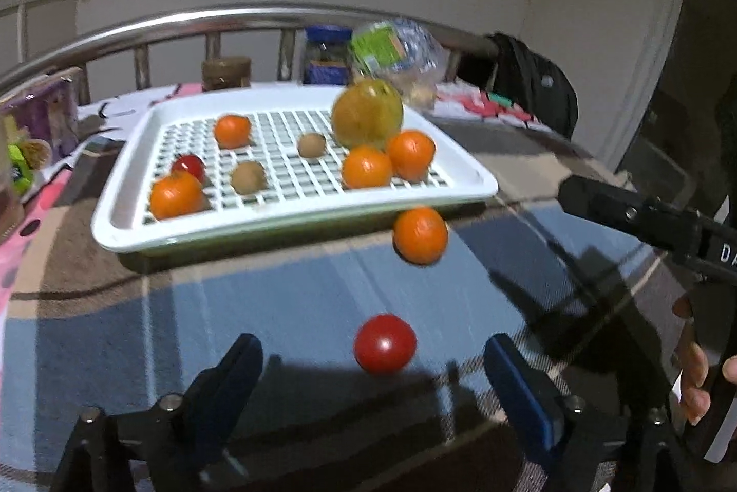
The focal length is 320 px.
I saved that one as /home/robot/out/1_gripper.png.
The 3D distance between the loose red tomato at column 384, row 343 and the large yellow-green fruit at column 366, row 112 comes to 207mm.
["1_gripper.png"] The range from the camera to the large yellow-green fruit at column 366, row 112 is 265mm.
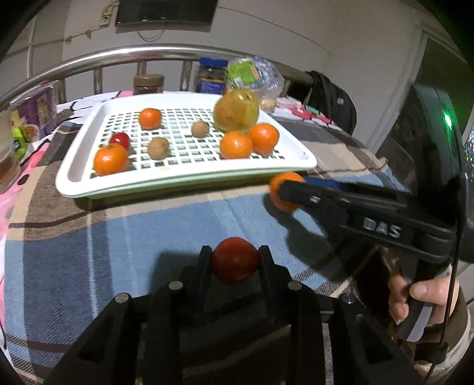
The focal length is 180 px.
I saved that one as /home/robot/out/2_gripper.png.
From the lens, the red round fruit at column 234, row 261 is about 101mm away.
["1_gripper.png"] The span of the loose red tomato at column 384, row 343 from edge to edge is 29mm.
